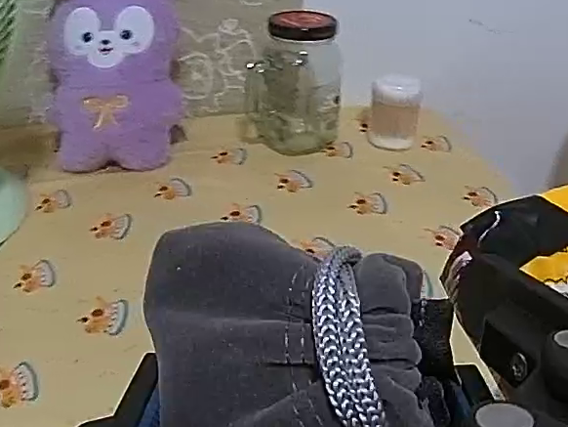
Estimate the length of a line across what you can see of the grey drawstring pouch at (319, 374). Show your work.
Physical size ≈ 5.1 cm
Edges: (159, 373), (450, 375)
Size in pixels = √((450 - 159)² + (375 - 373)²) = 291 px
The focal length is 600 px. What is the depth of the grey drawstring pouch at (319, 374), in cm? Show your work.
Distance = focal length × physical size / size in pixels = 600 × 5.1 / 291 = 10.5 cm
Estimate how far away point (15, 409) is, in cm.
34.2
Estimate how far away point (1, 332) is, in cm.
39.8
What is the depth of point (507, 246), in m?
0.133
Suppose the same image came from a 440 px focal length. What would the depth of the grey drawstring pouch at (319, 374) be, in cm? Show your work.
Distance = focal length × physical size / size in pixels = 440 × 5.1 / 291 = 7.7 cm
